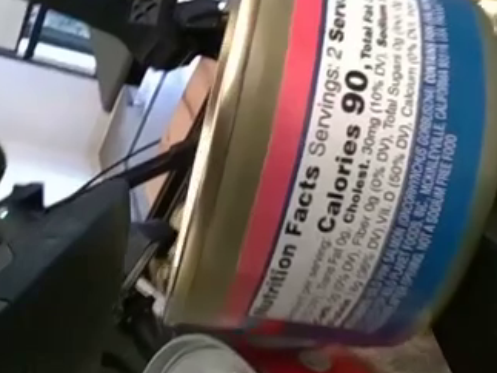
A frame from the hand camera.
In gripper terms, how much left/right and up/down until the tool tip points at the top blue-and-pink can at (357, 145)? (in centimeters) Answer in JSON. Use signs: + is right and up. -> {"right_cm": 1.0, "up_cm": 2.6}
